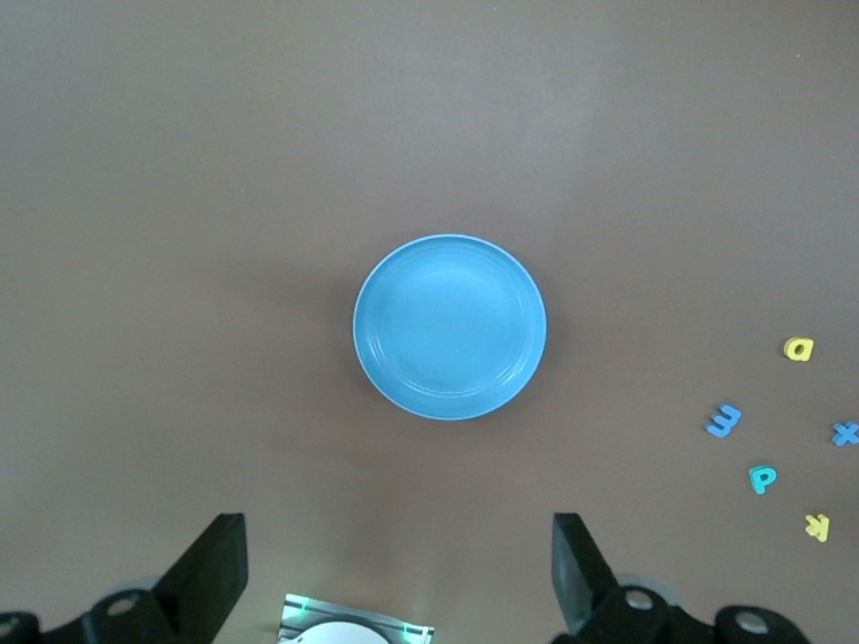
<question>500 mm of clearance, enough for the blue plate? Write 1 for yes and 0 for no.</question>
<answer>1</answer>
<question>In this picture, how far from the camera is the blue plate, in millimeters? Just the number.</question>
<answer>550</answer>
